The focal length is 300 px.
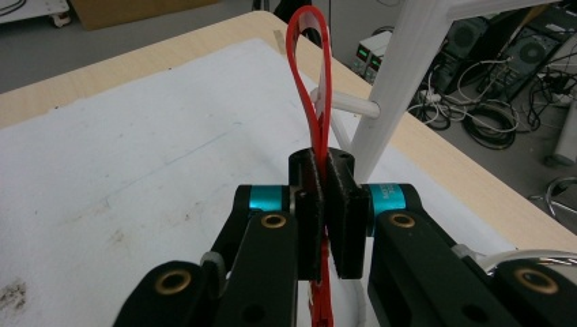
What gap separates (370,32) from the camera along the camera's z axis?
5.386ft

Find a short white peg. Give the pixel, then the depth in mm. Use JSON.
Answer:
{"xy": [344, 104], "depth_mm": 120}

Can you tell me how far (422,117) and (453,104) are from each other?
0.190m

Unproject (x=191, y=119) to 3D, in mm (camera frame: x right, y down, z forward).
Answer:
(-105, -47, 319)

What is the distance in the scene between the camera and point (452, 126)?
1250 millimetres

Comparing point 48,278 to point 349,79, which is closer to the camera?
point 48,278

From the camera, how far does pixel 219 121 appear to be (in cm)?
31.9

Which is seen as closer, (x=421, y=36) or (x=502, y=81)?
(x=421, y=36)

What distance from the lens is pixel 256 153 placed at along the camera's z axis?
297 millimetres

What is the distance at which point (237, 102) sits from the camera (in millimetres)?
338

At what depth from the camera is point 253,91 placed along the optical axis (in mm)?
351

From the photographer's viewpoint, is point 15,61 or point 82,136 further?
point 15,61

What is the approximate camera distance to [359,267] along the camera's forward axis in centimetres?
8.3

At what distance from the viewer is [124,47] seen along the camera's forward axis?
1.416 m

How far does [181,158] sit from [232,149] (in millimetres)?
49

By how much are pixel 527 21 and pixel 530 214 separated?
1.242m

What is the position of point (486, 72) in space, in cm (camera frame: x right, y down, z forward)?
(88.9, -40.4, 131.6)

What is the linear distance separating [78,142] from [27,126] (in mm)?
58
